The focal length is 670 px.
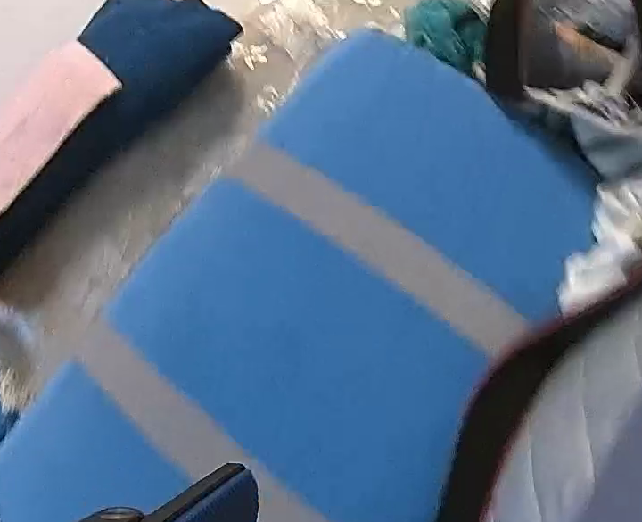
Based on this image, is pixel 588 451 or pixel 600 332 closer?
pixel 588 451

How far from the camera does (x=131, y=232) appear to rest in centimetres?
61.9

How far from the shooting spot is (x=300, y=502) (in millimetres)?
454

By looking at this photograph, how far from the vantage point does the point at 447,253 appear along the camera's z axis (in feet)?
1.647

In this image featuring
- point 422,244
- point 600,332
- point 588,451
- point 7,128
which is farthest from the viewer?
point 7,128

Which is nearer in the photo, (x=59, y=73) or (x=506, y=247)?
(x=506, y=247)

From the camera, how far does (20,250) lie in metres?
0.590

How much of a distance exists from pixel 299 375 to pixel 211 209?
15.9 centimetres

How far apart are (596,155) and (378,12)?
294 mm

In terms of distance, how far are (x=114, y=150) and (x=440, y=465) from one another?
407 millimetres

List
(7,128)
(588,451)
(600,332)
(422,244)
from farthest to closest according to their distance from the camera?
(7,128)
(422,244)
(600,332)
(588,451)

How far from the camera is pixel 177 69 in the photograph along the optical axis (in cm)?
60.4

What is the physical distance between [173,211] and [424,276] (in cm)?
26.1

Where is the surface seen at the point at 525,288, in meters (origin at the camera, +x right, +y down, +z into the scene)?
(0.155, 0.020, 0.491)

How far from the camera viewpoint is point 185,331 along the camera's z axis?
1.653 feet

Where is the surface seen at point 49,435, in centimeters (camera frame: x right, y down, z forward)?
(-22.4, 13.3, 49.4)

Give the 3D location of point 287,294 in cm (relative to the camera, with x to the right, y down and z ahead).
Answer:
(-2.5, 2.4, 50.2)

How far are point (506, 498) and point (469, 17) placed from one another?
16.59 inches

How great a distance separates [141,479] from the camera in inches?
18.41

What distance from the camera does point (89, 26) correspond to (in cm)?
63.8

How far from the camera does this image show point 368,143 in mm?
539

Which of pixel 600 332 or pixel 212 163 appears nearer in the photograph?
pixel 600 332
